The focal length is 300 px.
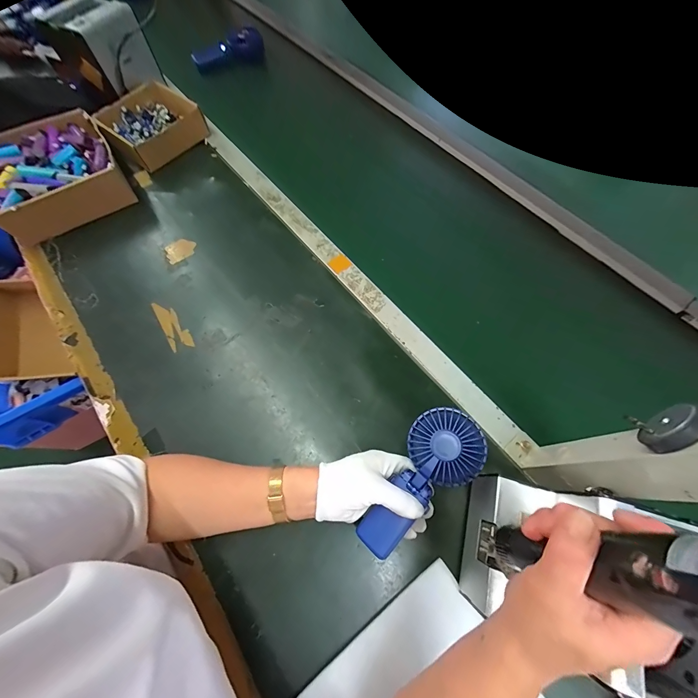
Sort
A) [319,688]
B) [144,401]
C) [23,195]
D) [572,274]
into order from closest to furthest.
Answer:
[319,688], [144,401], [23,195], [572,274]

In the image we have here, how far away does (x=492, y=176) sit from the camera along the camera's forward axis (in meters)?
0.615

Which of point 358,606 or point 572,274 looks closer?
point 358,606

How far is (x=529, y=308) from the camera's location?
0.630 meters

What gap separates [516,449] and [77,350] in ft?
2.096

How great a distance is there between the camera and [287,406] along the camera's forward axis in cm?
42.9

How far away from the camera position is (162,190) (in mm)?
590

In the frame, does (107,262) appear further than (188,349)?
Yes

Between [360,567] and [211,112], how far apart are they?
0.853 metres

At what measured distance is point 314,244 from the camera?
1.757 feet

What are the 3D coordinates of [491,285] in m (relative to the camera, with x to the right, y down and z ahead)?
(0.306, -0.137, 0.651)

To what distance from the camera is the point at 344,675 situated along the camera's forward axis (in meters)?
0.310

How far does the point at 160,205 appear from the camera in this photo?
0.569 metres

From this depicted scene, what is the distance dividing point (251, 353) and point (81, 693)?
350 millimetres

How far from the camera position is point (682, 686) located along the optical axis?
23.1 centimetres

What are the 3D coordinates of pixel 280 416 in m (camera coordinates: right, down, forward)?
(-0.095, 0.094, 0.421)

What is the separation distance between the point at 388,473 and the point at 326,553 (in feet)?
0.398

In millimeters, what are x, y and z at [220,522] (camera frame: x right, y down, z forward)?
(-138, 187, 325)

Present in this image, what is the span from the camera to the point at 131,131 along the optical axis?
0.615 meters

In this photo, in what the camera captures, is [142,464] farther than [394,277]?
No

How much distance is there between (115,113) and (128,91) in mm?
66

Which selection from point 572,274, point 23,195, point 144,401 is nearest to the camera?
point 144,401

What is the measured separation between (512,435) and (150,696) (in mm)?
415
